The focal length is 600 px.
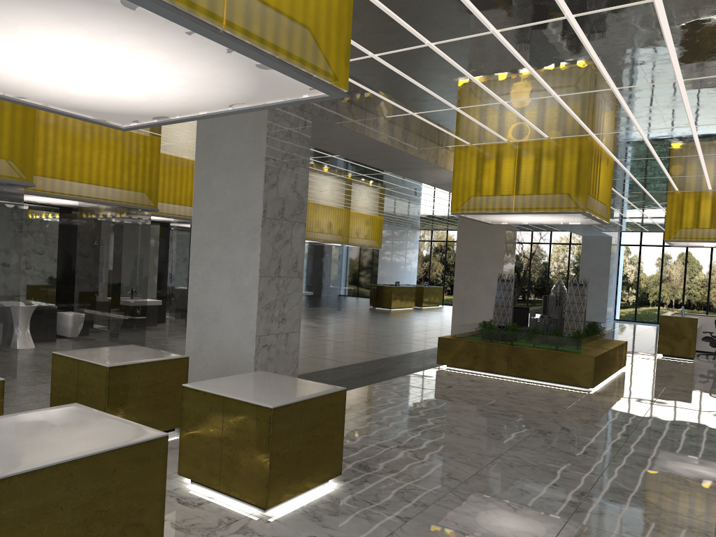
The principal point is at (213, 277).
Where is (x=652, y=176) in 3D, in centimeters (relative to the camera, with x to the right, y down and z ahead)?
(1357, -312, 1840)

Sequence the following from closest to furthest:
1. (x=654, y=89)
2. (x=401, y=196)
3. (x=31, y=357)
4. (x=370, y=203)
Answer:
(x=654, y=89) < (x=31, y=357) < (x=401, y=196) < (x=370, y=203)

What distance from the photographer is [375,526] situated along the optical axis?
238 inches

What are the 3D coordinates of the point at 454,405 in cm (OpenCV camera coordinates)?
(474, 251, 1176)

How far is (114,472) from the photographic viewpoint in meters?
4.52

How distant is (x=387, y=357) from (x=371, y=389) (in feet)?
16.4

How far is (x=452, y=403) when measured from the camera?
11.9 m

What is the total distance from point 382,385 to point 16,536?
10.7m

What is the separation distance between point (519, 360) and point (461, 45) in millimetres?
9181

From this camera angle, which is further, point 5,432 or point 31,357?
point 31,357

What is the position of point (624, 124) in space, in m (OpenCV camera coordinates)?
(8.65, -3.20, 12.52)

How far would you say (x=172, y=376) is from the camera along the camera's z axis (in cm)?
867

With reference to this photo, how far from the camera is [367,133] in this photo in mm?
12548

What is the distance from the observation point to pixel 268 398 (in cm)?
641

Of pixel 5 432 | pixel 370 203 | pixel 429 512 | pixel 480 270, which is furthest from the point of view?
pixel 370 203

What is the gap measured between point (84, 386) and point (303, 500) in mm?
3286

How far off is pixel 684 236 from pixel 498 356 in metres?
11.6

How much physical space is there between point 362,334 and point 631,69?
592 inches

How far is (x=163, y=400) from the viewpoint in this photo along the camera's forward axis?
855 centimetres

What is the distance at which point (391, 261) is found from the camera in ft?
146

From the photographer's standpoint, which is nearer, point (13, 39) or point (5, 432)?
point (13, 39)

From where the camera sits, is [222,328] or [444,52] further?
[222,328]

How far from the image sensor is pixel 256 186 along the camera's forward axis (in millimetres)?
10060
